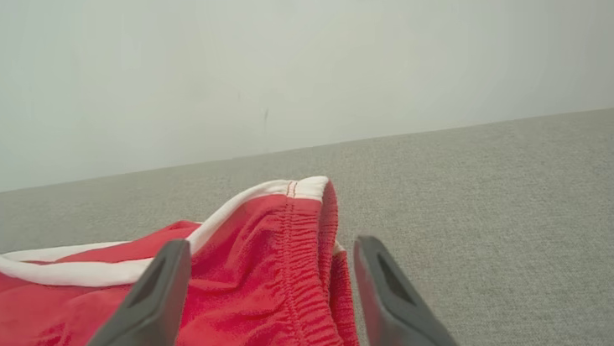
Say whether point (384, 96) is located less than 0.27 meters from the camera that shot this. no
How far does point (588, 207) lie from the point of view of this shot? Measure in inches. 10.9 inches
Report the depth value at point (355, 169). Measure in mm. 385 millimeters
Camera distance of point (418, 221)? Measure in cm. 28.7 centimeters
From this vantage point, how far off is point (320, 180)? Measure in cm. 20.0 centimeters
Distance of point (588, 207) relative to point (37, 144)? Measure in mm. 778 millimeters
